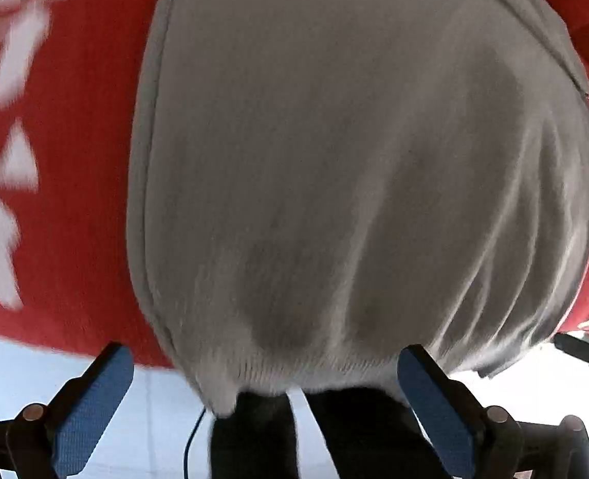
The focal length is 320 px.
(1) From where this photo was taken, how far away is the point at (333, 166) (millimeters)?
Solution: About 126 mm.
(2) What depth does the camera see the grey garment at (352, 149) at (millimeters)?
Solution: About 125 mm.
